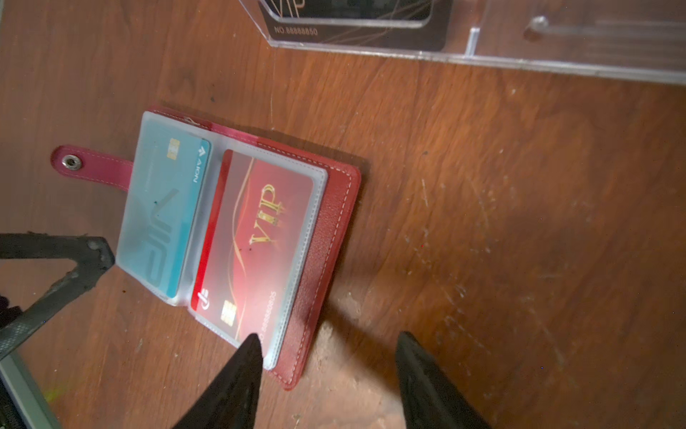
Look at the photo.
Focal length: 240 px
Is the teal card at pixel [163, 207] in the direction the gripper goes when it moves left in the camera image? Answer in JSON.
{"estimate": "yes"}
When the teal card at pixel [163, 207] is dragged toward the photo's centre, which side of it trails, left or right? Answer in JSON.
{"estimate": "left"}
